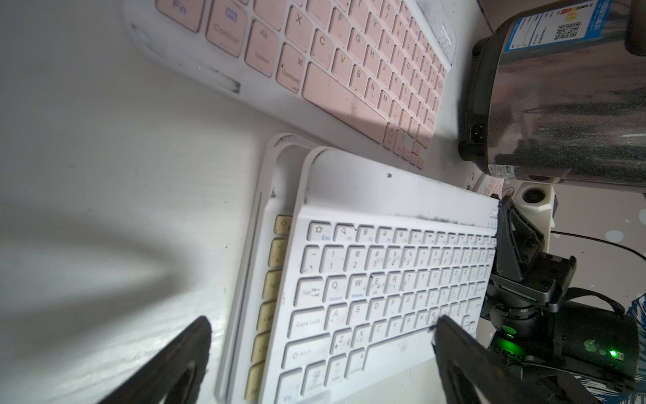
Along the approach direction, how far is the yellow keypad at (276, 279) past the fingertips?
2.7 cm
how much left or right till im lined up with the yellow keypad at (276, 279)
2.4 cm to the left
